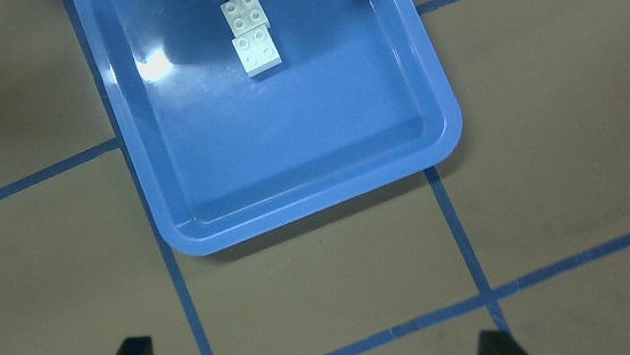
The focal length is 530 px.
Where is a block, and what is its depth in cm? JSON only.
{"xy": [256, 51], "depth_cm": 45.8}
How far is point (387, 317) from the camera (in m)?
0.45
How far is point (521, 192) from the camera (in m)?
0.44
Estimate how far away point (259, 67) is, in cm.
46.1
